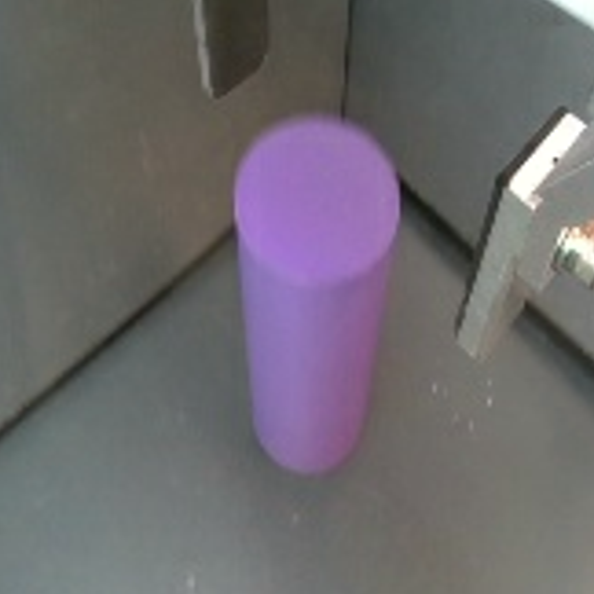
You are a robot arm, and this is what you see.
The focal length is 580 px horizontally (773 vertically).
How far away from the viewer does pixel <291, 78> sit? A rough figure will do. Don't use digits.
Thirty centimetres

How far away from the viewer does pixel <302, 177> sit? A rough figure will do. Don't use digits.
Seventeen centimetres

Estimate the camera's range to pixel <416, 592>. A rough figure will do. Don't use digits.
Twenty-two centimetres

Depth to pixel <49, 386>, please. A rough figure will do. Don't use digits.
Twenty-five centimetres

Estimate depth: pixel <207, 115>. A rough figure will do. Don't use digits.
Twenty-seven centimetres

